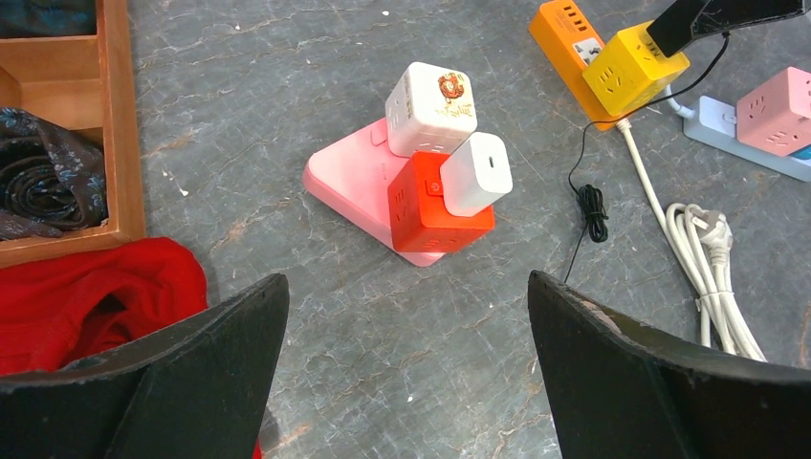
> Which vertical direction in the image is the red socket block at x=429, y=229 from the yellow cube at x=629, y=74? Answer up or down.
down
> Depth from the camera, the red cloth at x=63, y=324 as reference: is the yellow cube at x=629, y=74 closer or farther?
farther
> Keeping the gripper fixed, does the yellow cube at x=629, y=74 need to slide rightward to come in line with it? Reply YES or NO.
NO
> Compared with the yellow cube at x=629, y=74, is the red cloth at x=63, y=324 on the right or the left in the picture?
left
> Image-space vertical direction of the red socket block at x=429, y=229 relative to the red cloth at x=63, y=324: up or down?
up
